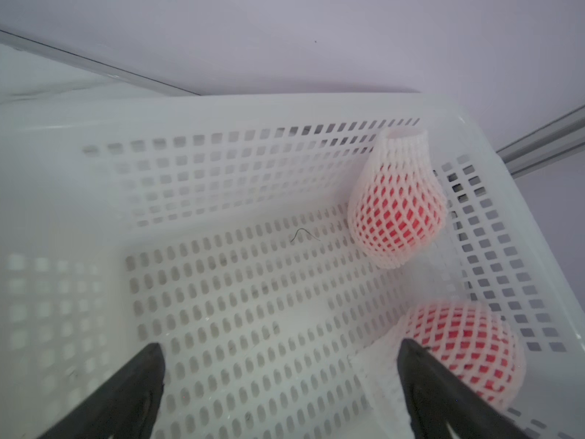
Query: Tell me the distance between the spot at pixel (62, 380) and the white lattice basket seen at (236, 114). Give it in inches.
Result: 6.0 inches
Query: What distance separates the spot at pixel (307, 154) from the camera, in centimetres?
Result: 20.0 centimetres
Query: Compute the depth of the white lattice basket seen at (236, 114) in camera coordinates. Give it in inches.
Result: 5.7 inches
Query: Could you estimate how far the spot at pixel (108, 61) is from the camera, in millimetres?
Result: 228 millimetres
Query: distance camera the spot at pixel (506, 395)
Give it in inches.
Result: 6.9 inches
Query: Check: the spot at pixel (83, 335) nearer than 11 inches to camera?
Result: Yes
